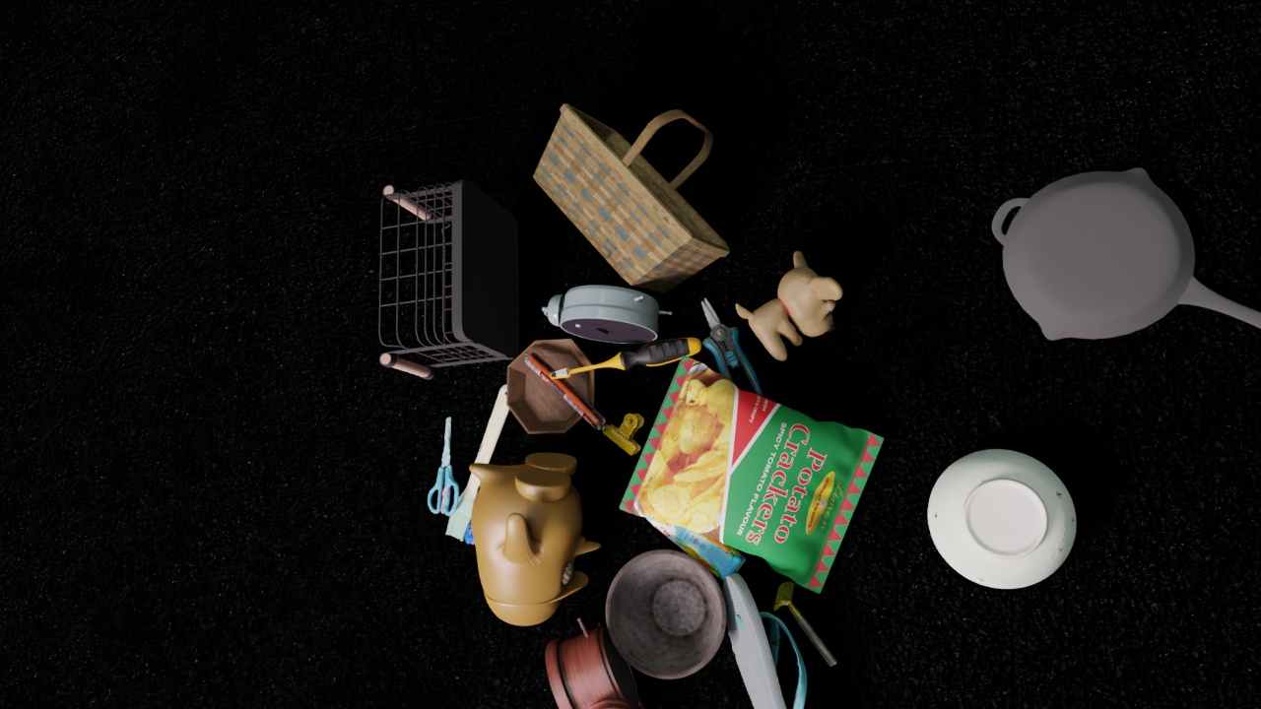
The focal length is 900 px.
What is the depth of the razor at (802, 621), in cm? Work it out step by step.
Edges: (783, 582), (830, 667)
True size parallel to the image plane ≈ 11.1 cm
Apparent size = sqrt((830 - 783)^2 + (667 - 582)^2) = 97 px
Depth = focal length * true size / apparent size = 900 * 11.1 / 97 = 103.0 cm
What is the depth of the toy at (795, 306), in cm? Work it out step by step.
Edges: (762, 344), (834, 279)
True size parallel to the image plane ≈ 11.6 cm
Apparent size = sqrt((834 - 762)^2 + (344 - 279)^2) = 97 px
Depth = focal length * true size / apparent size = 900 * 11.6 / 97 = 107.6 cm
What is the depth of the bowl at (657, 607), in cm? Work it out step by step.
Edges: (665, 549), (665, 679)
True size parallel to the image plane ≈ 15.5 cm
Apparent size = 679 - 549 = 130 px
Depth = focal length * true size / apparent size = 900 * 15.5 / 130 = 107.3 cm
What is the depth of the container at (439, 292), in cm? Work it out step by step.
Edges: (431, 186), (431, 378)
True size parallel to the image plane ≈ 25.3 cm
Apparent size = 378 - 186 = 192 px
Depth = focal length * true size / apparent size = 900 * 25.3 / 192 = 118.6 cm
